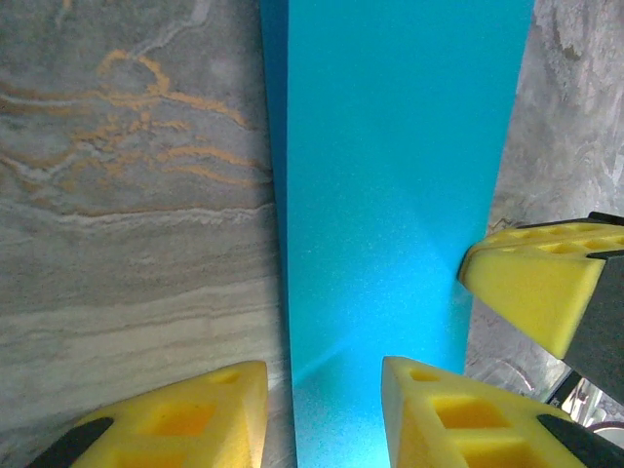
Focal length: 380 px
Is the paper @ (390, 195) within a radius of 0.08 meters around the gripper fingertips? Reply YES or NO.
Answer:
YES
